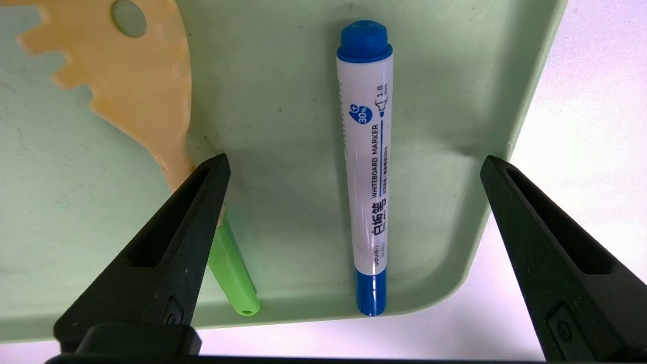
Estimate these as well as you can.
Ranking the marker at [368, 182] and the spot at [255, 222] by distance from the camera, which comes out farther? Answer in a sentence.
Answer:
As for the marker at [368, 182] and the spot at [255, 222], the farther away is the spot at [255, 222].
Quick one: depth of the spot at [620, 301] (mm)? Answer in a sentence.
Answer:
The range from the camera to the spot at [620, 301] is 64 millimeters.
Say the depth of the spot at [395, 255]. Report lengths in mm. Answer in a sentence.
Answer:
Relative to the camera, the spot at [395, 255] sits at a depth of 167 millimeters.
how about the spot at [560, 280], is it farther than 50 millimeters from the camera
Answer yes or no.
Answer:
Yes
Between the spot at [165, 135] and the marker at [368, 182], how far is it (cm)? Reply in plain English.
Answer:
Straight-line distance, the marker at [368, 182] to the spot at [165, 135]: 6.9 centimeters.
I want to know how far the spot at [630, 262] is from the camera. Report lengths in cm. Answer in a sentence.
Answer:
The distance between the lens and the spot at [630, 262] is 18.4 centimeters.
